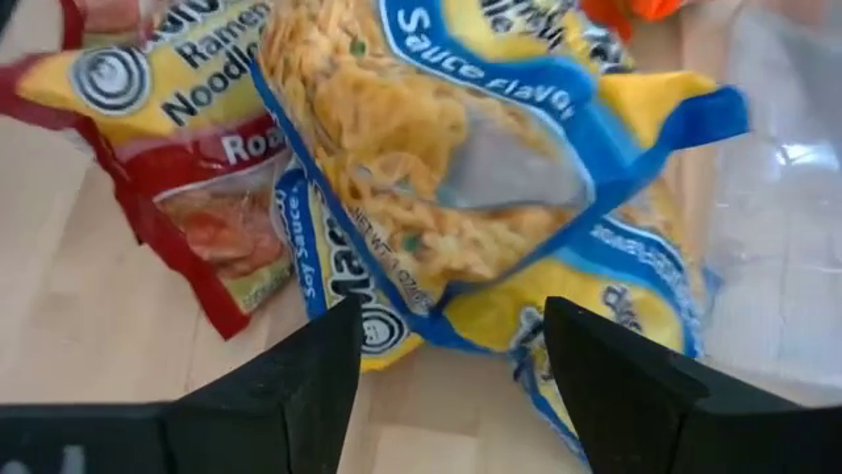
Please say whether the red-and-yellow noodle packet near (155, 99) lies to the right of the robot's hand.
No.
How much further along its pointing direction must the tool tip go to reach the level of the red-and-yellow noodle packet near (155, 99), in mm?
41
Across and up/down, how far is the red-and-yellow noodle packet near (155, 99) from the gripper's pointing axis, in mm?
left 91, up 50
